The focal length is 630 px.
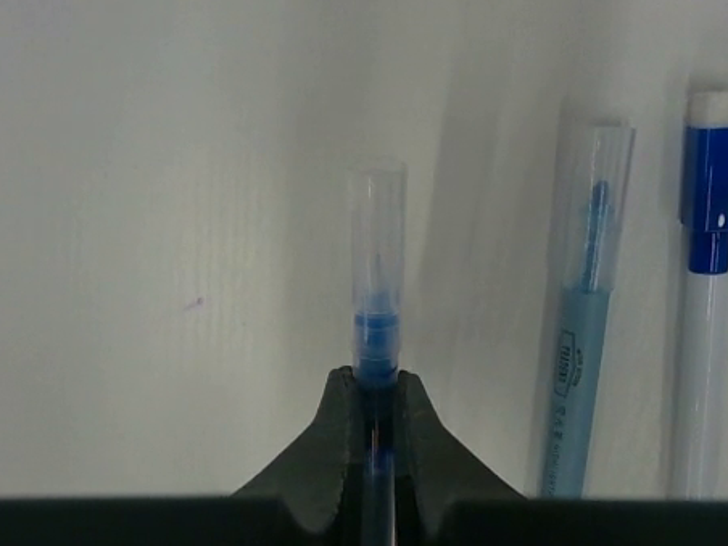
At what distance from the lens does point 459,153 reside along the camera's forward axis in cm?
15.2

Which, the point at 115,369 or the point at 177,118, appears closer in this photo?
the point at 177,118

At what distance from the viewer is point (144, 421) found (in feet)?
0.606

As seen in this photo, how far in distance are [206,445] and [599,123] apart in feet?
0.450

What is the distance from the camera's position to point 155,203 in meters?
0.167

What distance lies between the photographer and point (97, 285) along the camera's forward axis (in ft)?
0.577

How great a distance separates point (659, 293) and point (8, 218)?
17.2cm

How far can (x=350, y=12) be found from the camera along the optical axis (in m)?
0.148

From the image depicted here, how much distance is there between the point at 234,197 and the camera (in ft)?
0.536

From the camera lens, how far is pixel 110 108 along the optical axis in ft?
0.534

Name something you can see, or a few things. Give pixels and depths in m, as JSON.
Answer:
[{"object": "light blue capped pen", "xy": [575, 345], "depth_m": 0.153}, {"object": "blue cap", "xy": [720, 179], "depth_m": 0.135}, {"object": "dark blue pen", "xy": [379, 330], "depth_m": 0.128}]

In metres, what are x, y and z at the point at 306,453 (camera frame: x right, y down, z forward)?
(-0.008, 0.027, 0.092)

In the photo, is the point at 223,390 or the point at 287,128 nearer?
the point at 287,128

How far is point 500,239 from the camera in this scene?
156 mm

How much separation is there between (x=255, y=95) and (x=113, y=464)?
11.8 centimetres

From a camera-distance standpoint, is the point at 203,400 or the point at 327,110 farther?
the point at 203,400

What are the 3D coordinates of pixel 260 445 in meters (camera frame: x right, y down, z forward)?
(-0.030, 0.050, 0.181)

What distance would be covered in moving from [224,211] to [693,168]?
0.113m
